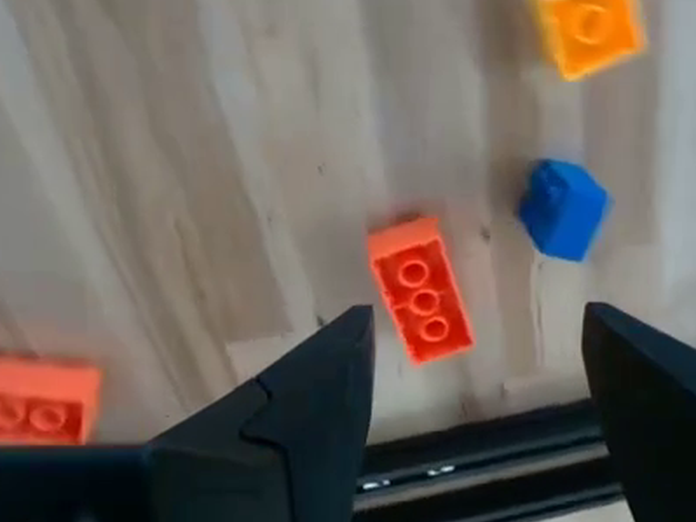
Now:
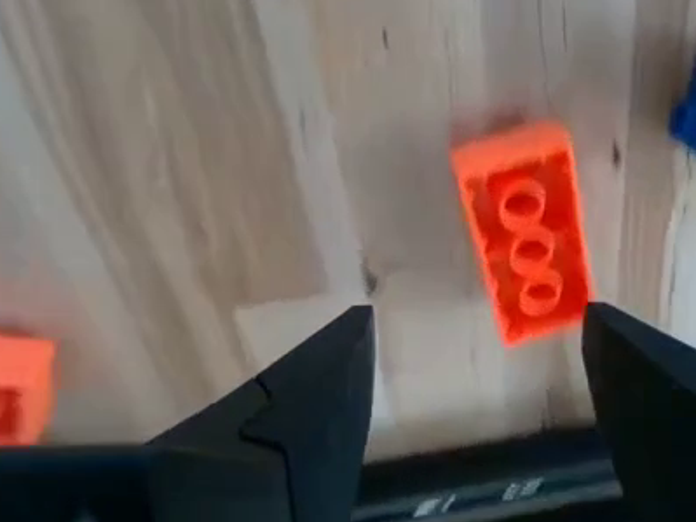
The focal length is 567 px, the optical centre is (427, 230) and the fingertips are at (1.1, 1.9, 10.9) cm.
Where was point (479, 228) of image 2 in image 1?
[386, 288]
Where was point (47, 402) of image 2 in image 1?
[97, 411]
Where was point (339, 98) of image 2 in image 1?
[292, 207]
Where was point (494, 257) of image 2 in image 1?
[399, 306]
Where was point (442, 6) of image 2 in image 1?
[357, 148]
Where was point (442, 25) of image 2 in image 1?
[357, 160]
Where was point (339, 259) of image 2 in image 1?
[298, 308]
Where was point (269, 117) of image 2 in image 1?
[248, 220]
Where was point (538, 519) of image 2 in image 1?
[460, 495]
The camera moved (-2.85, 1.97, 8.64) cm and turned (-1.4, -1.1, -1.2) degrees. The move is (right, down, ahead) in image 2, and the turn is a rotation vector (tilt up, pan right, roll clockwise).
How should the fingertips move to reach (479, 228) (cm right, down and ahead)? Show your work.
Match in image 1: (386, 288)
Lens distortion: small
With the camera's turn undone = (386, 288) rotated by (1.4, 1.1, 1.2) degrees = (396, 273)
Parallax in x = 396 - 479 = -83 px
Pixels from centre = 396 - 427 = -31 px
Depth = (focal length * move right - pixels from centre * move ahead) / parallax = (567 * (-2.85) - (-31) * 8.64) / (-83) = (-1615.95 - (-267.84)) / (-83) = -1348.11 / (-83) = 16.2 cm
Right of the camera = (x - centre x) * depth / focal length = (479 - 427) * 16.2 / 567 = 1.5 cm
Down from the camera = (y - centre y) * depth / focal length = (228 - 230) * 16.2 / 567 = -0.1 cm
Offset = (right, down, depth) - fingertips = (1.5, -0.1, 16.2) - (1.1, 1.9, 10.9) = (0.4, -2.0, 5.3) cm
Would the fingertips close on that exact spot? no
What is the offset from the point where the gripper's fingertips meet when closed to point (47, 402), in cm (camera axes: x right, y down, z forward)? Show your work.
Match in image 1: (97, 411)
Lens distortion: small
With the camera's turn undone = (97, 411) rotated by (1.4, 1.1, 1.2) degrees = (110, 387)
Parallax in x = 110 - 47 = 63 px
Pixels from centre = 110 - 427 = -317 px
Depth = (focal length * move right - pixels from centre * move ahead) / parallax = (567 * (-2.85) - (-317) * 8.64) / 63 = (-1615.95 - (-2738.88)) / 63 = 1122.93 / 63 = 17.8 cm
Right of the camera ≈ -12.1 cm
Down from the camera ≈ 5.5 cm
Offset = (right, down, depth) - fingertips = (-12.1, 5.5, 17.8) - (1.1, 1.9, 10.9) = (-13.2, 3.6, 6.9) cm
Would the fingertips close on that exact spot? no
